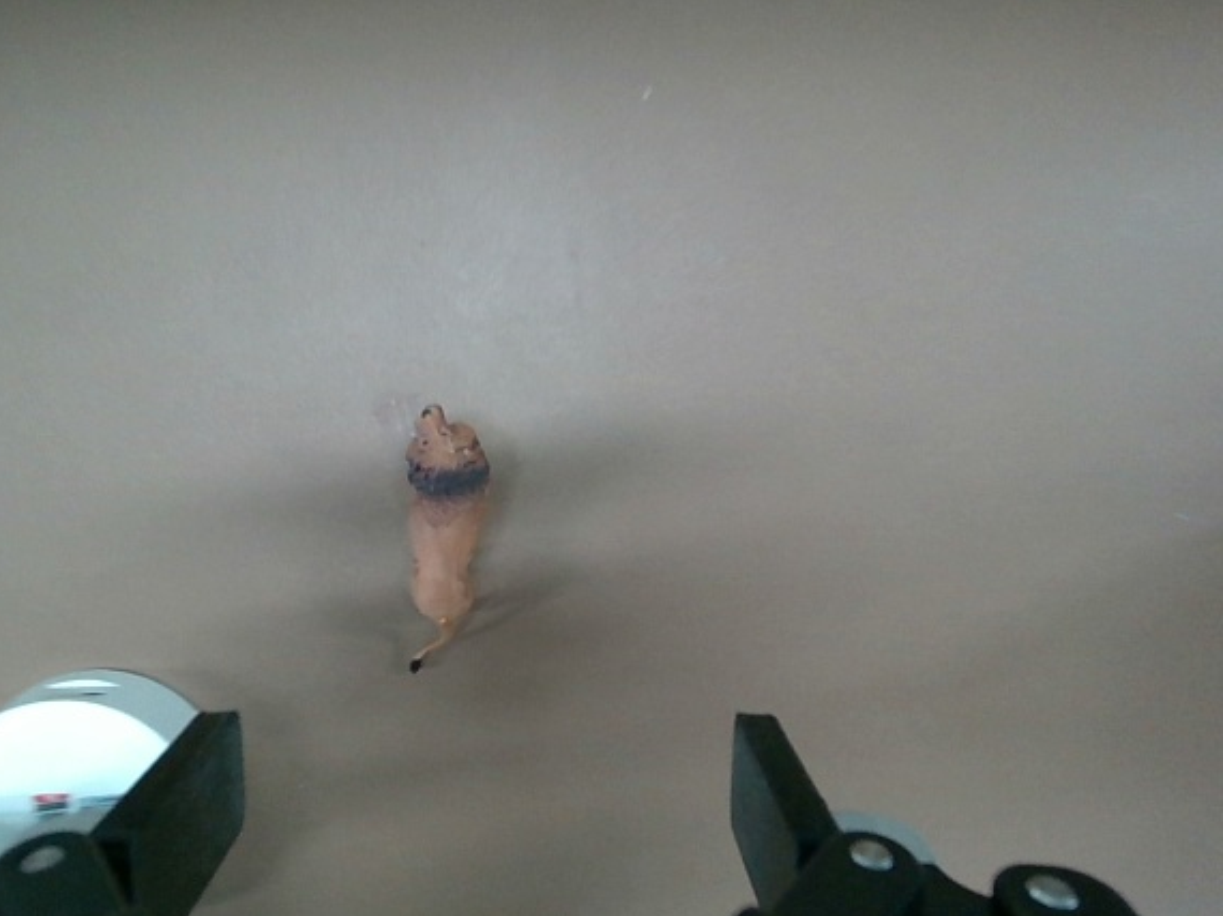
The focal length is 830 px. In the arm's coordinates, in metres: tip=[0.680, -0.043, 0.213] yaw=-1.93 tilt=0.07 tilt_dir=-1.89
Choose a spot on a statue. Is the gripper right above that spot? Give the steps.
Statue: at (445, 535)
Where the gripper would land: (489, 511)
Gap right in the picture ~ -0.018 m
Gap up in the picture ~ 0.001 m
Picture right, in the arm's axes = (cos(yaw), sin(yaw)) = (cos(-1.93), sin(-1.93)) = (-0.352, -0.936)
Picture up, in the arm's axes = (-sin(yaw), cos(yaw)) = (0.936, -0.352)
Move = gap right * picture right + gap up * picture up = -0.018 * (-0.352, -0.936) + 0.001 * (0.936, -0.352) = (0.007, 0.016) m
New position = tip + move = (0.680, -0.043) + (0.007, 0.016) = (0.687, -0.027) m
Length of the move = sqrt(0.007**2 + 0.016**2) = 0.017 m
Lined up (within 0.02 m)? 0.017 < 0.02, so yes
